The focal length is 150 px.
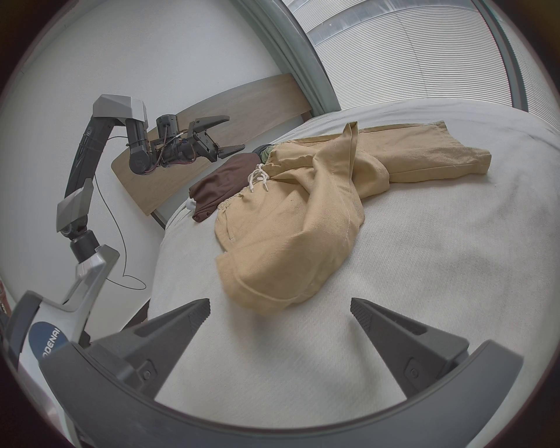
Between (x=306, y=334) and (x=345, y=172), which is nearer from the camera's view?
(x=306, y=334)

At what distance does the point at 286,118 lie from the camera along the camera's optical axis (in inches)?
41.47

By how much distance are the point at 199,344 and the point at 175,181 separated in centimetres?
90.6

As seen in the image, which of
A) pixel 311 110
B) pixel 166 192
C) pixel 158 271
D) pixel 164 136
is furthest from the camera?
pixel 311 110

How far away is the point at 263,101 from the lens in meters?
0.926

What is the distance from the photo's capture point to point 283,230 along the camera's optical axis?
0.592 feet

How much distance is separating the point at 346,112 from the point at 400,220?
1042mm

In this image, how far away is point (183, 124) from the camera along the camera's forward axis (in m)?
0.705

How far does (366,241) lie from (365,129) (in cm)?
34.7

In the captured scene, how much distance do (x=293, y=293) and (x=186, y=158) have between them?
14.16 inches

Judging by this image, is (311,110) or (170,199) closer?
(170,199)

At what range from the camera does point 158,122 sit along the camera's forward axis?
25.1 cm

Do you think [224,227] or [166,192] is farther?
[166,192]

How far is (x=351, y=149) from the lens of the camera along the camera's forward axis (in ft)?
0.521

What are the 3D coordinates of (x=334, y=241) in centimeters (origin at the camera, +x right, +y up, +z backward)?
(3.9, -1.2, -10.2)

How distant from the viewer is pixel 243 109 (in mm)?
872

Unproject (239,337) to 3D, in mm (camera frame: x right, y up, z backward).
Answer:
(-35, -98, -110)

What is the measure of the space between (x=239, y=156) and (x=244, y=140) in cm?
48.7

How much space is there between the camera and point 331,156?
0.170 m

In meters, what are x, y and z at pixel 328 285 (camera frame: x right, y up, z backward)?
(0.040, -0.049, -0.114)

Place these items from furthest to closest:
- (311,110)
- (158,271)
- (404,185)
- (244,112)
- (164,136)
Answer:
1. (311,110)
2. (244,112)
3. (158,271)
4. (164,136)
5. (404,185)

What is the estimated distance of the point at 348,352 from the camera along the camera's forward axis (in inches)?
2.79

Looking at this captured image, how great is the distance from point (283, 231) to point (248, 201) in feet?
0.543
